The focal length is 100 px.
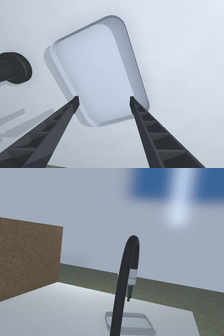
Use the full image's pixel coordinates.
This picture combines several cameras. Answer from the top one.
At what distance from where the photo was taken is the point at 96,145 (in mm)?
374

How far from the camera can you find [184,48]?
240mm

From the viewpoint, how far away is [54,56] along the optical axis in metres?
0.254

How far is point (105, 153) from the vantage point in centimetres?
38.6

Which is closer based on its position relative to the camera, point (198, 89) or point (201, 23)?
point (201, 23)

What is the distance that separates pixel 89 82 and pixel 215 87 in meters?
0.341

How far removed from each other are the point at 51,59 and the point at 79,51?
0.285 ft

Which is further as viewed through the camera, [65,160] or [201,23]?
[65,160]

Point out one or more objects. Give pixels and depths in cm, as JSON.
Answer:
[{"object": "tray", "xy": [101, 70], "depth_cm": 26.9}]

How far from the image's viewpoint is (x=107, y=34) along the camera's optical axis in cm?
23.7

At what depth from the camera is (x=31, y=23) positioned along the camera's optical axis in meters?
0.241

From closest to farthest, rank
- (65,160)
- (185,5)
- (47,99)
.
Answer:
(185,5) → (47,99) → (65,160)

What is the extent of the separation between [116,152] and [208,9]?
0.489 metres

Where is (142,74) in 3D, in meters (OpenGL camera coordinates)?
(0.083, 0.026, -0.269)

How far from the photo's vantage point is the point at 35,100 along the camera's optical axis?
321 millimetres

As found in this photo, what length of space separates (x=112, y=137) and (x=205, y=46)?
0.376 m

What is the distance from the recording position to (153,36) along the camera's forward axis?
0.772ft

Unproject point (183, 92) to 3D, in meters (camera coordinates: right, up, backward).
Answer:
(0.197, -0.022, -0.279)
